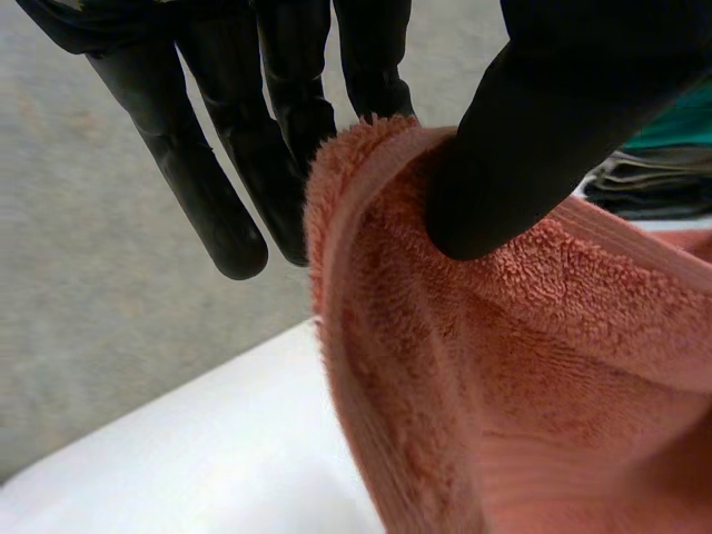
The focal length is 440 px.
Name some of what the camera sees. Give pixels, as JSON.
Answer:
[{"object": "orange towel", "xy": [500, 368]}]

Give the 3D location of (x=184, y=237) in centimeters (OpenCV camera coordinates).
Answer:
(-26.6, -5.1, 66.9)

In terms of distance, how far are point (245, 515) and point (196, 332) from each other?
39.0 cm

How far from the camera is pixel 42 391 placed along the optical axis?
2.006ft

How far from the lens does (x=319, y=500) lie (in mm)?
339

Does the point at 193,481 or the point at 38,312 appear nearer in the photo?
the point at 193,481

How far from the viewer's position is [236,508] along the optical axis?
0.365 metres

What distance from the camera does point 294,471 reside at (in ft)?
1.258

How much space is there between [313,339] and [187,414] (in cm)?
20.1

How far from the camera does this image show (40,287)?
59.7 cm

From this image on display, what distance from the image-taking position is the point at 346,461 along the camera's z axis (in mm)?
371

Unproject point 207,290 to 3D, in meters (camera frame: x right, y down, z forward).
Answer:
(-0.237, 0.032, 0.691)

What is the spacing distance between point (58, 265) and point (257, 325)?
0.298m

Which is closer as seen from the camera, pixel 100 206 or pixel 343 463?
pixel 343 463

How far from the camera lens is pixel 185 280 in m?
0.675

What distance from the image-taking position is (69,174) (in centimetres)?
59.8

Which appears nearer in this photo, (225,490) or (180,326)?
(225,490)

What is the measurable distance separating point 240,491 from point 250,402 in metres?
0.163
